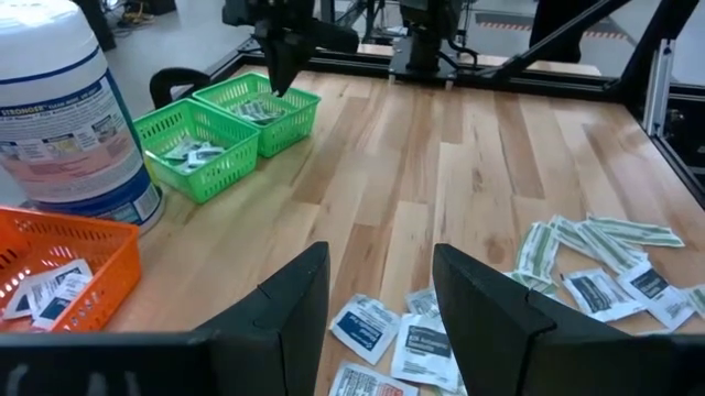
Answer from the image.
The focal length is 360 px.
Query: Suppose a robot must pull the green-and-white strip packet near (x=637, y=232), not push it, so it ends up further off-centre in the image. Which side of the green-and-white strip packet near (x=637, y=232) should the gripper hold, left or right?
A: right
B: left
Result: A: right
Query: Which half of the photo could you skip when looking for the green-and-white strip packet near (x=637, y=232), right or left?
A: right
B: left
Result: B: left
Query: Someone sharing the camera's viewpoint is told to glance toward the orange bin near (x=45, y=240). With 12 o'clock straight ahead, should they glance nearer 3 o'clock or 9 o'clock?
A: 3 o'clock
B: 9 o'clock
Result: B: 9 o'clock
